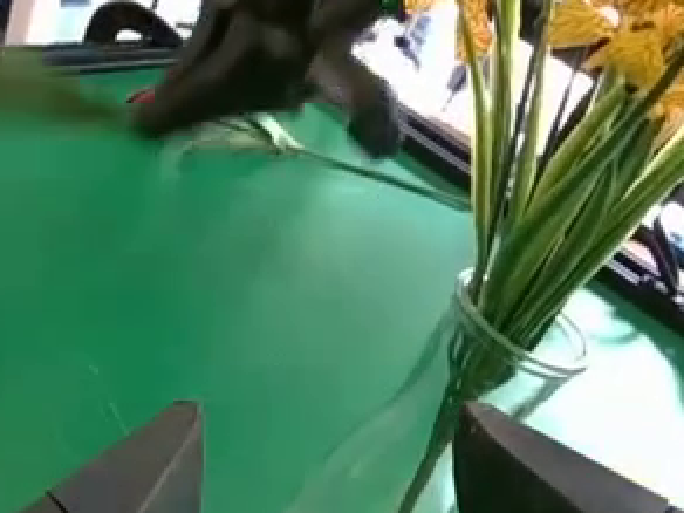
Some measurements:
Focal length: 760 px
Pixel (600, 347) is at a depth of 60.1 centimeters.
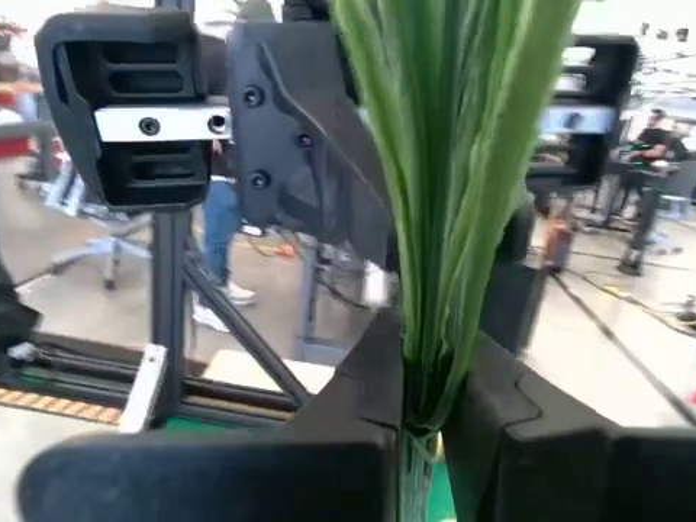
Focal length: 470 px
Pixel (113, 411) is at a depth of 64.3 centimeters.
